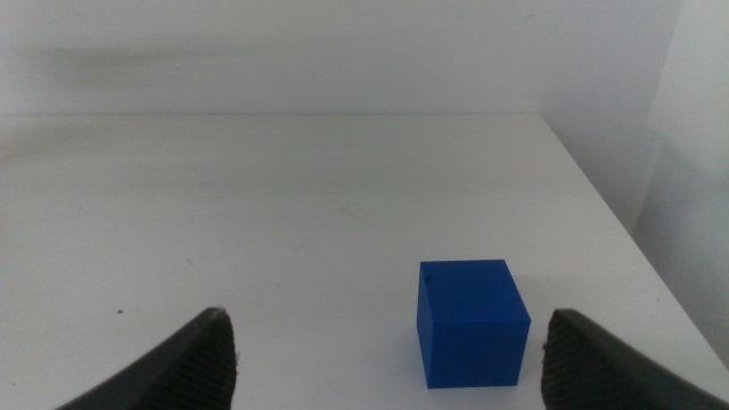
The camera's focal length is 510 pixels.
The distance separating the blue cube from the fingertips is 14.8 cm.
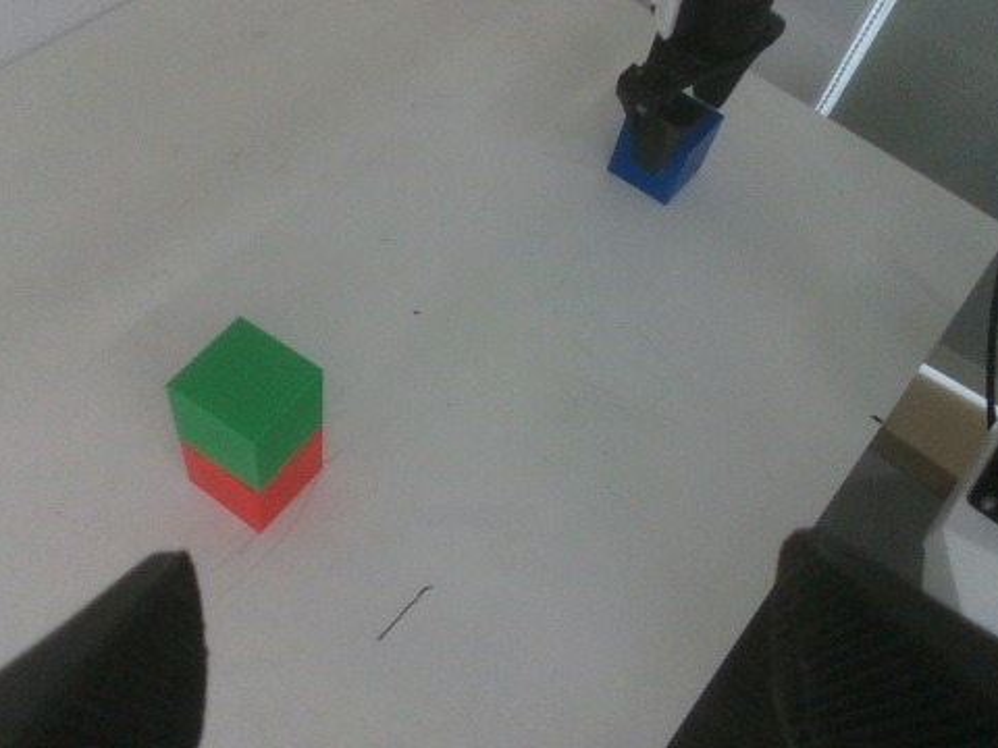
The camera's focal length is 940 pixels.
The distance separating the green cube from the fingertips is 32.0 cm.
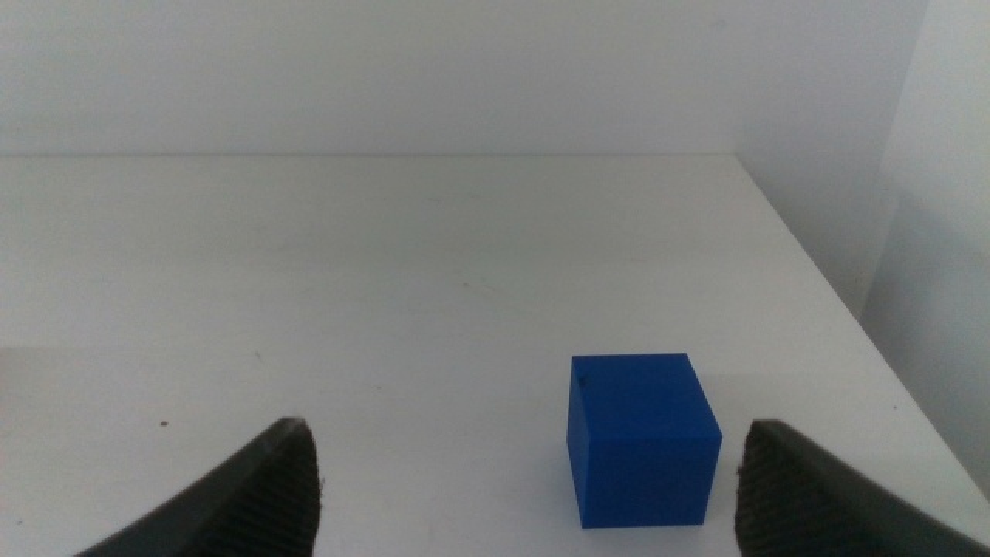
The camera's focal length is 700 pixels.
The distance separating the blue cube from the fingertips is 14.8 cm.
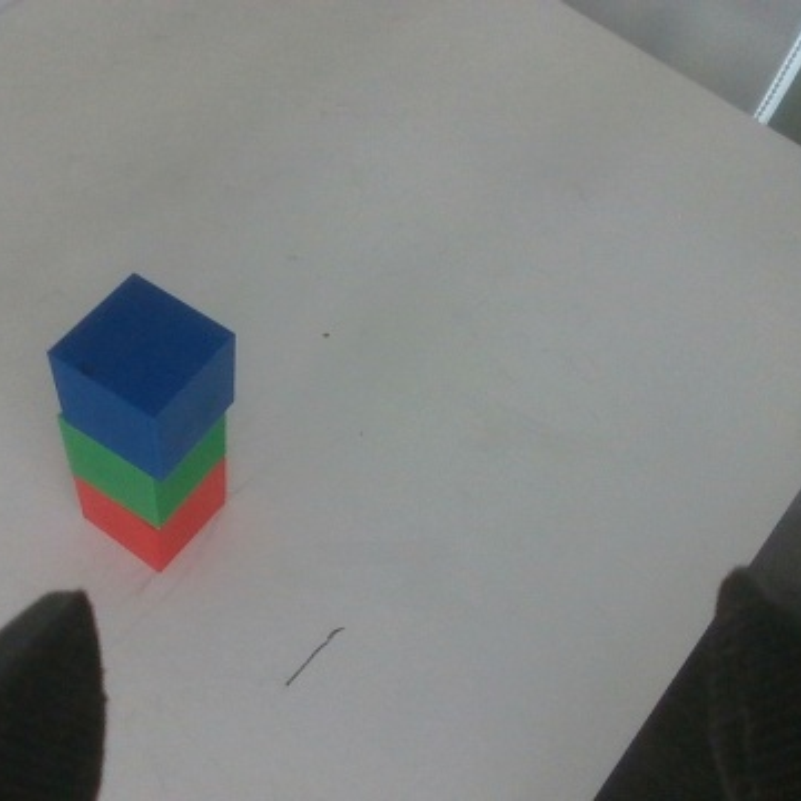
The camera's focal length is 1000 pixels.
The distance separating the blue cube from the fingertips is 29.1 cm.
